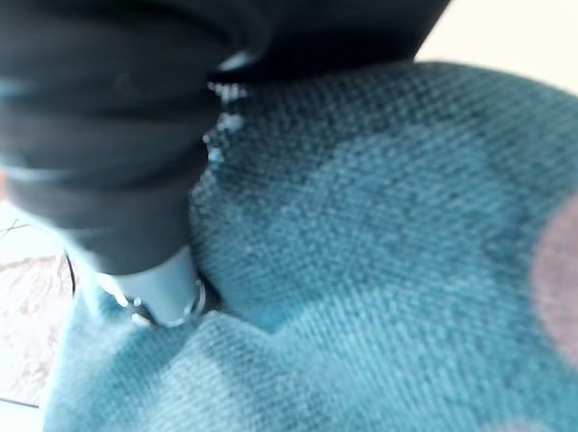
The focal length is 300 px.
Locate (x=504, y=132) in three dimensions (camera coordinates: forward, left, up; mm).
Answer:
(65, -44, 17)

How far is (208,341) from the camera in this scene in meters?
0.089

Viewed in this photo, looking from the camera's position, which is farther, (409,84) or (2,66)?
(409,84)

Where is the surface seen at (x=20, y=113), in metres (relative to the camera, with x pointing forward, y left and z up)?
(0.044, 0.040, 0.015)

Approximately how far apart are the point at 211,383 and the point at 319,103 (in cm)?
8.2

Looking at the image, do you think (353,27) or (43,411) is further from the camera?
(43,411)

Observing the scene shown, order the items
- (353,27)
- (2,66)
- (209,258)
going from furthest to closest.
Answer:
(209,258)
(353,27)
(2,66)

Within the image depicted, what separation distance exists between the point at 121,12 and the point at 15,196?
39 mm

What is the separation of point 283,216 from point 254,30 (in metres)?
0.038

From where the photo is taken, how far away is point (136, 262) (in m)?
0.072

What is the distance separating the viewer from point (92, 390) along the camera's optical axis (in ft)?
0.296

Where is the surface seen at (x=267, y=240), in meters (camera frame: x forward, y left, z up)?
(0.075, 0.006, -0.006)

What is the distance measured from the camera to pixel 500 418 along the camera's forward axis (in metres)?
0.066

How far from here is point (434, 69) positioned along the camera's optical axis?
67 millimetres

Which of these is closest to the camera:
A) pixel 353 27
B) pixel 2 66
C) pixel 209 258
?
pixel 2 66

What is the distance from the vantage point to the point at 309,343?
0.080 meters

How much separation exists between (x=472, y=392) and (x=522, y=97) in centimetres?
6.4

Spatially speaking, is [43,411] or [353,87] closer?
[353,87]

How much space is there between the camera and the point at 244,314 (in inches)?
3.43

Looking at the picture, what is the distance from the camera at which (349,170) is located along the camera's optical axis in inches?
2.69

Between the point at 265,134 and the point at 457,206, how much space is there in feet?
0.149

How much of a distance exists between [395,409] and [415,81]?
7.7 centimetres

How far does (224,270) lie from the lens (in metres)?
0.083
